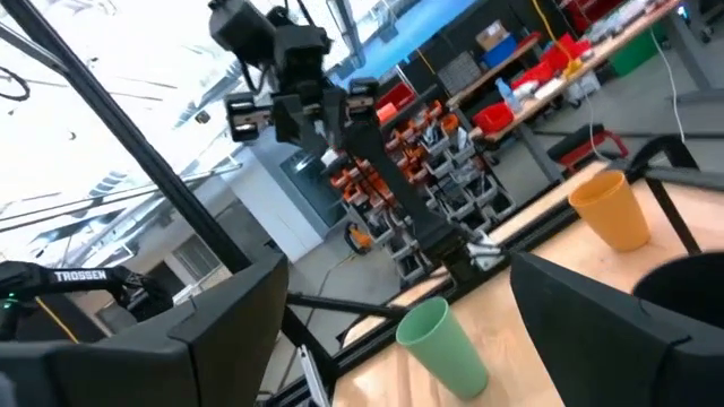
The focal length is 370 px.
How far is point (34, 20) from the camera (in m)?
0.641
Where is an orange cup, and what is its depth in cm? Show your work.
Position in the image: (602, 199)
Endpoints: (592, 180), (630, 250)
Size in pixels = sqrt((630 - 592)^2 + (250 - 180)^2) = 80 px
Real size: about 11.5 cm
Depth = focal length * real size / size in pixels = 370 * 11.5 / 80 = 53.2 cm
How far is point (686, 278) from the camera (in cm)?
23.5
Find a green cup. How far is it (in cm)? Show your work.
Position in the image: (431, 334)
Endpoints: (423, 364), (467, 338)
Size in pixels = sqrt((467 - 423)^2 + (364 - 338)^2) = 51 px
Real size: about 7.0 cm
Depth = focal length * real size / size in pixels = 370 * 7.0 / 51 = 50.8 cm
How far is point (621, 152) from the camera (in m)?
2.460
